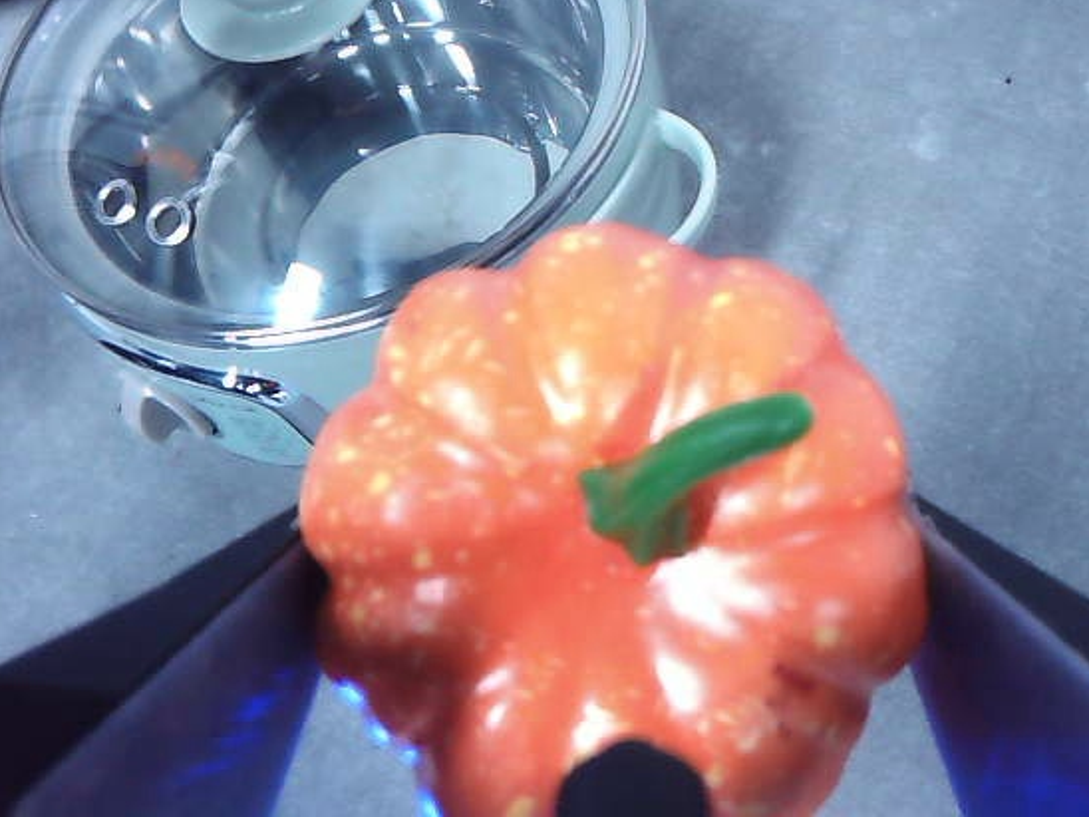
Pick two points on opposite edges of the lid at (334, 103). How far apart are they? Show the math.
True span ≈ 24.0 cm
Endpoints: (0, 103), (630, 103)
Span in pixels = 630 - 0 = 630 px
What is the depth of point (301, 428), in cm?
32.0
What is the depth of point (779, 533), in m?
0.092
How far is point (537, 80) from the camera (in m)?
0.431
